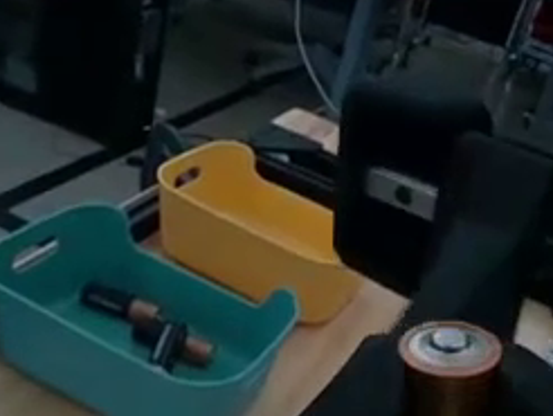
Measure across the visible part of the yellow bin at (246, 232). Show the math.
Physical size: about 15.7 cm
Edge pixels: (162, 165), (343, 306)
Size in pixels = sqrt((343 - 162)^2 + (306 - 165)^2) = 229 px
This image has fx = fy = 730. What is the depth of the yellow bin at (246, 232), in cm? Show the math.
Distance from the camera = focal length * physical size / size in pixels = 730 * 15.7 / 229 = 50.0 cm
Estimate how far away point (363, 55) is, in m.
2.77
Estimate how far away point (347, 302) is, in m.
0.50
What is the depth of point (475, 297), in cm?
15.1
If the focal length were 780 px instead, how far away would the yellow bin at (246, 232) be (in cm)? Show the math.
Distance from the camera = focal length * physical size / size in pixels = 780 * 15.7 / 229 = 53.5 cm
